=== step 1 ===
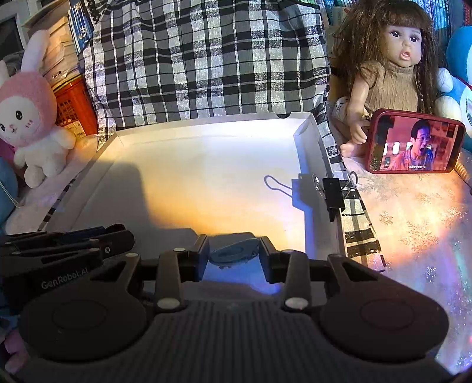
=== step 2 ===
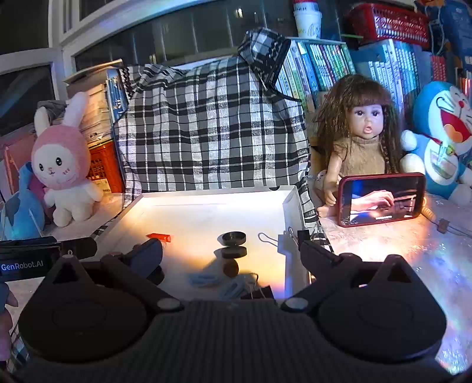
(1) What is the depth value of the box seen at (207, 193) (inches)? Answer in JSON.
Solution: {"value_in": 15.8}
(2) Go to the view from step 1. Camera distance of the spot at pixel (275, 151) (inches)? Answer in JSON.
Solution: {"value_in": 10.4}
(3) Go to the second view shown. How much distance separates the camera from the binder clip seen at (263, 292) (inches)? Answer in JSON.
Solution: {"value_in": 8.3}
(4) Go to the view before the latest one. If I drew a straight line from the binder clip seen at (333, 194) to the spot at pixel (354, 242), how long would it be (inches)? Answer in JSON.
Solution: {"value_in": 1.9}
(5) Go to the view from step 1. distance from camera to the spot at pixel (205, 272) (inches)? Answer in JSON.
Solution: {"value_in": 6.8}
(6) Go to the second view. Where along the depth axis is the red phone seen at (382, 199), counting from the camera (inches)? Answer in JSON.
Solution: {"value_in": 11.2}
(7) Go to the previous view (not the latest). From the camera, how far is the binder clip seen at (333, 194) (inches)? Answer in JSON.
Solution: {"value_in": 6.7}
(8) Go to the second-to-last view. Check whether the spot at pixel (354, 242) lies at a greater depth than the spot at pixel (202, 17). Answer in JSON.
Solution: {"value": false}
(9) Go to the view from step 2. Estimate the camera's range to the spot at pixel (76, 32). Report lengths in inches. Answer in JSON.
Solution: {"value_in": 20.1}
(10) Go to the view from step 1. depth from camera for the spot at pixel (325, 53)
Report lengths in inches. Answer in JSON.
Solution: {"value_in": 8.9}
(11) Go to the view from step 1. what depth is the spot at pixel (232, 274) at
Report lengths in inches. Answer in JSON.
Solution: {"value_in": 6.6}
